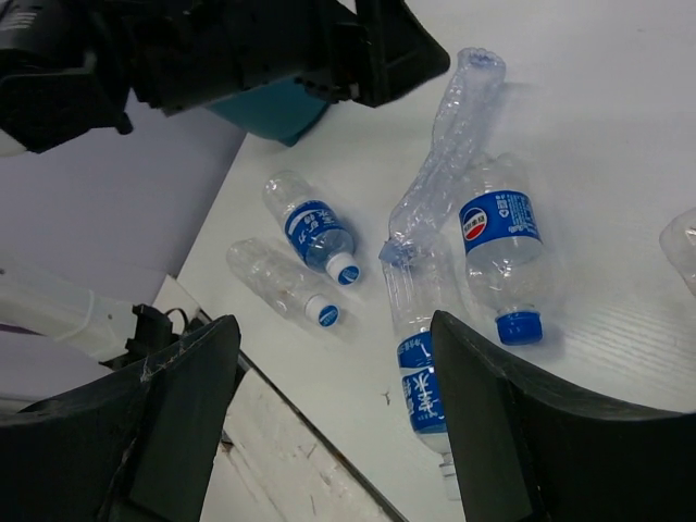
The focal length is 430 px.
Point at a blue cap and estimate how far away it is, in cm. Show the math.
Position in the image: (520, 326)
Edge pixels: (499, 332), (540, 325)
Apparent size = sqrt((540 - 499)**2 + (332 - 325)**2) = 42 px
Actual size ~ 2.9 cm
Depth = focal length * actual size / apparent size = 430 * 2.9 / 42 = 29.7 cm
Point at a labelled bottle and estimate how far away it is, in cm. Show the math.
Position in the image: (508, 266)
Edge pixels: (467, 259), (540, 241)
Apparent size = sqrt((540 - 467)**2 + (259 - 241)**2) = 75 px
Actual size ~ 5.5 cm
Depth = focal length * actual size / apparent size = 430 * 5.5 / 75 = 31.5 cm
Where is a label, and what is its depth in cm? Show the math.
Position in the image: (498, 214)
Edge pixels: (461, 225), (533, 213)
Apparent size = sqrt((533 - 461)**2 + (225 - 213)**2) = 73 px
Actual size ~ 5.4 cm
Depth = focal length * actual size / apparent size = 430 * 5.4 / 73 = 31.8 cm
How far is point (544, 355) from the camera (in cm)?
31.9
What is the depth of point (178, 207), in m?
0.832
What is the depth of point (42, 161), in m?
0.681
